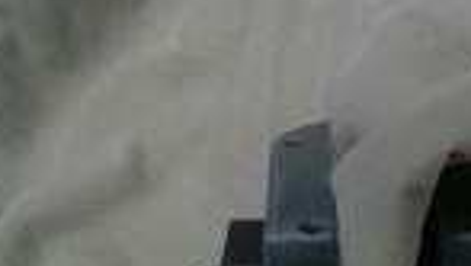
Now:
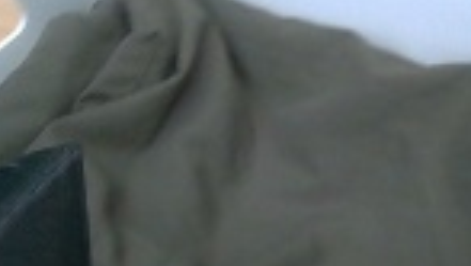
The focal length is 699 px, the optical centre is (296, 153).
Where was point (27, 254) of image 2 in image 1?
on the gripper
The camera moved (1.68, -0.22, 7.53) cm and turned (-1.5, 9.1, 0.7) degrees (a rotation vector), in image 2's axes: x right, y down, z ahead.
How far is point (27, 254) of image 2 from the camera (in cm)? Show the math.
Match in image 1: it moves with the camera, so can't triangulate
Depth ~ 7.6 cm
